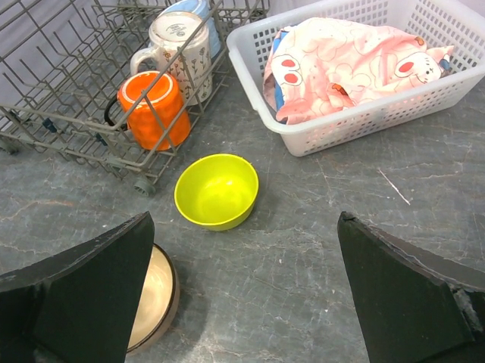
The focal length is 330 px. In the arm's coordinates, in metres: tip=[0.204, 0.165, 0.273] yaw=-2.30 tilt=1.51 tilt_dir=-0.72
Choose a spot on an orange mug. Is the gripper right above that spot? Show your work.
Orange mug: pixel (164, 94)
Where the gripper would land: (286, 336)
Error right in the image ≈ -0.134 m
Error up in the image ≈ 0.277 m
Image right, in the arm's axes = (cos(yaw), sin(yaw)) = (cos(-2.30), sin(-2.30)) = (-0.666, -0.746)
Image up, in the arm's axes = (-sin(yaw), cos(yaw)) = (0.746, -0.666)
Move = error right · image right + error up · image up = -0.134 · (-0.666, -0.746) + 0.277 · (0.746, -0.666) = (0.296, -0.085) m
Target = tip + move = (0.204, 0.165) + (0.296, -0.085) = (0.500, 0.080) m
Length of the move = √(0.296² + (-0.085)²) = 0.308 m
Lined up (within 0.02 m)? 0.308 ≥ 0.02, so no
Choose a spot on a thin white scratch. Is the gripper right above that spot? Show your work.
Thin white scratch: pixel (378, 168)
Where the gripper would land: (286, 336)
Error right in the image ≈ 0.148 m
Error up in the image ≈ 0.218 m
Image right, in the arm's axes = (cos(yaw), sin(yaw)) = (cos(-2.30), sin(-2.30)) = (-0.666, -0.746)
Image up, in the arm's axes = (-sin(yaw), cos(yaw)) = (0.746, -0.666)
Move = error right · image right + error up · image up = 0.148 · (-0.666, -0.746) + 0.218 · (0.746, -0.666) = (0.064, -0.256) m
Target = tip + move = (0.204, 0.165) + (0.064, -0.256) = (0.268, -0.091) m
Length of the move = √(0.064² + (-0.256)²) = 0.264 m
Lined up (within 0.02 m)? 0.264 ≥ 0.02, so no
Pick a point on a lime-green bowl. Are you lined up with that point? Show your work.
Lime-green bowl: pixel (217, 184)
Where the gripper would land: (286, 336)
Error right in the image ≈ -0.085 m
Error up in the image ≈ 0.206 m
Image right, in the arm's axes = (cos(yaw), sin(yaw)) = (cos(-2.30), sin(-2.30)) = (-0.666, -0.746)
Image up, in the arm's axes = (-sin(yaw), cos(yaw)) = (0.746, -0.666)
Move = error right · image right + error up · image up = -0.085 · (-0.666, -0.746) + 0.206 · (0.746, -0.666) = (0.210, -0.074) m
Target = tip + move = (0.204, 0.165) + (0.210, -0.074) = (0.414, 0.091) m
Length of the move = √(0.210² + (-0.074)²) = 0.223 m
Lined up (within 0.02 m)? 0.223 ≥ 0.02, so no
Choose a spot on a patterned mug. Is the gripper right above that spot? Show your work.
Patterned mug: pixel (175, 24)
Where the gripper would land: (286, 336)
Error right in the image ≈ -0.125 m
Error up in the image ≈ 0.404 m
Image right, in the arm's axes = (cos(yaw), sin(yaw)) = (cos(-2.30), sin(-2.30)) = (-0.666, -0.746)
Image up, in the arm's axes = (-sin(yaw), cos(yaw)) = (0.746, -0.666)
Move = error right · image right + error up · image up = -0.125 · (-0.666, -0.746) + 0.404 · (0.746, -0.666) = (0.385, -0.176) m
Target = tip + move = (0.204, 0.165) + (0.385, -0.176) = (0.589, -0.011) m
Length of the move = √(0.385² + (-0.176)²) = 0.423 m
Lined up (within 0.02 m)? 0.423 ≥ 0.02, so no
